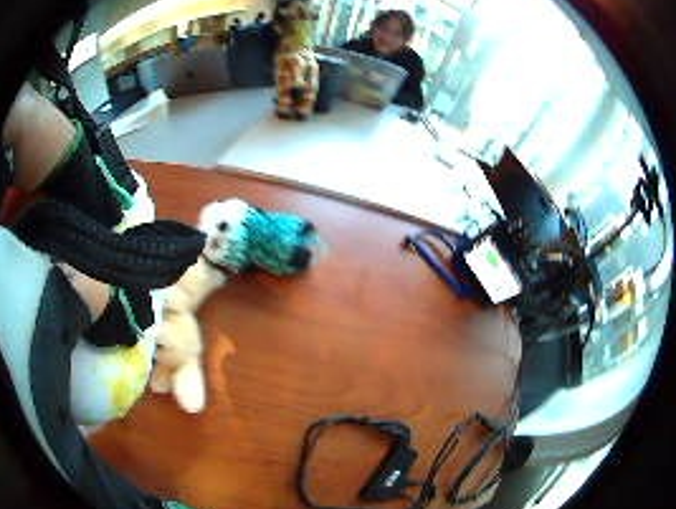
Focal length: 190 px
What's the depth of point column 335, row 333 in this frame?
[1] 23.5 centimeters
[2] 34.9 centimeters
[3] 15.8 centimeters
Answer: [1]
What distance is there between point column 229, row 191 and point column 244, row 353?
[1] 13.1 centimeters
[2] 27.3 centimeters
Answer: [2]
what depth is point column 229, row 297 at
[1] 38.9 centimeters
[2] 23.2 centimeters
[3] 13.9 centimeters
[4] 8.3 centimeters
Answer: [2]
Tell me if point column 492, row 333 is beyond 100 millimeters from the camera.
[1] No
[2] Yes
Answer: [2]
